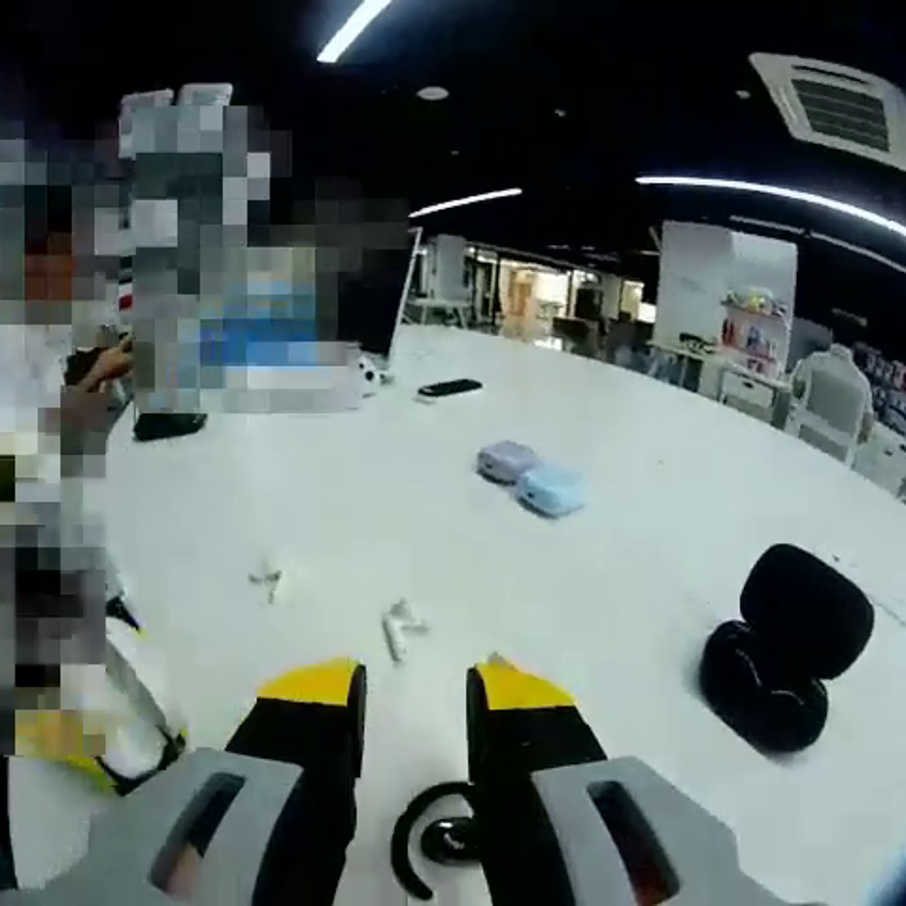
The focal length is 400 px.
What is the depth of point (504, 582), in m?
0.224
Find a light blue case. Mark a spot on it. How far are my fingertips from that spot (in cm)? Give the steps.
Where the fingertips would meet: at (456, 640), depth ≈ 12.8 cm
Light blue case: at (548, 489), depth ≈ 28.7 cm
Forward = object depth - fingertip depth = 28.7 - 12.8 = 15.9 cm
Right of the fingertips ≈ 8.2 cm
Down from the fingertips ≈ -4.6 cm
Distance = √(forward² + right² + down²) = √(15.9² + 8.2² + (-4.6)²) = 18.5 cm
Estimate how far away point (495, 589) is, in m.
0.218
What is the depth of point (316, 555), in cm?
23.7
